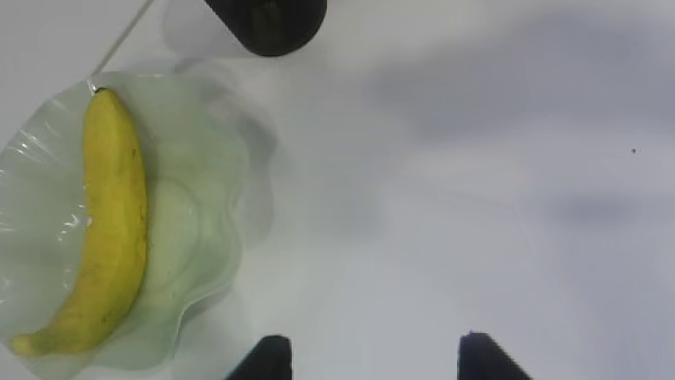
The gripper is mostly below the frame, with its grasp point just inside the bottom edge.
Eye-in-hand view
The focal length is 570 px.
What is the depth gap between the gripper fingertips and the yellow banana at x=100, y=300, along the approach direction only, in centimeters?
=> 24 cm more.
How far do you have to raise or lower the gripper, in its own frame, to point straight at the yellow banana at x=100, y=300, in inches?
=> Move the gripper 4 in down.
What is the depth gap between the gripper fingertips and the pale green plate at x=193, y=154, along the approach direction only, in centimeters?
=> 32 cm more.
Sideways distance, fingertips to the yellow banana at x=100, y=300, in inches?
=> Close to 7 in to the left.
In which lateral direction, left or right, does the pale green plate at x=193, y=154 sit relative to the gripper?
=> Should be left.
